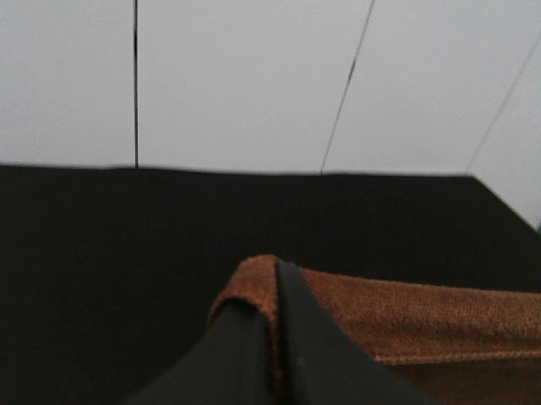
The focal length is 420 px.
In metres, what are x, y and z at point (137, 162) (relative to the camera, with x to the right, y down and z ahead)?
(-0.261, -0.043, 0.828)

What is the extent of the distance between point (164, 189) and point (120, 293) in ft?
0.872

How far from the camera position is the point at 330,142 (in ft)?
2.967

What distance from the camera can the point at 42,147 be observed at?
2.525 ft

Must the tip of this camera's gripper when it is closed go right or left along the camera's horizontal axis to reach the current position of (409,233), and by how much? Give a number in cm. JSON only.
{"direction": "right", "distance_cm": 27.4}

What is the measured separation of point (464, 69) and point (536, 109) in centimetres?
25.4

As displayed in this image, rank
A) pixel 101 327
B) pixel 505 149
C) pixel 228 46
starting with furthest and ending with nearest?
pixel 505 149 → pixel 228 46 → pixel 101 327

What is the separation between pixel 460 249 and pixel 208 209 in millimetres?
483

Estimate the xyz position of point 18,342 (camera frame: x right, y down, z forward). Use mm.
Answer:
(-300, 189, 503)

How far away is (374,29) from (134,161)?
523 mm

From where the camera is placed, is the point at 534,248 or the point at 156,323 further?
the point at 534,248

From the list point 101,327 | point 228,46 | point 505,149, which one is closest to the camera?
point 101,327

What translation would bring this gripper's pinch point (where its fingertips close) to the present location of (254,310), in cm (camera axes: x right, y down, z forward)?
(-0.3, -0.5, -3.1)

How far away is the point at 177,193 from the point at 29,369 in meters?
0.393

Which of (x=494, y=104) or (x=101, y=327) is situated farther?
(x=494, y=104)

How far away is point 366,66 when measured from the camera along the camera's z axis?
818 millimetres

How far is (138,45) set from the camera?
0.700 metres

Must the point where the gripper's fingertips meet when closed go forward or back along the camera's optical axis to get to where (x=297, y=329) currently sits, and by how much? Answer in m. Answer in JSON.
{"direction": "back", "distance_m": 0.039}

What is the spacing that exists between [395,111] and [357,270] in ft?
1.242

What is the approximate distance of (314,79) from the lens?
0.808 metres

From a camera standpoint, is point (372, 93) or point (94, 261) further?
point (372, 93)

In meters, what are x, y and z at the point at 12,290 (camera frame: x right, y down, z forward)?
(-0.343, 0.143, 0.562)

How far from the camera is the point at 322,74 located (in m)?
0.806

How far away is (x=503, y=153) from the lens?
1053 millimetres

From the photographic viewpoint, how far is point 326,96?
83.6 centimetres

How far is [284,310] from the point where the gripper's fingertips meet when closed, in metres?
0.031

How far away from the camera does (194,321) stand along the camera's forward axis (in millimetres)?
563
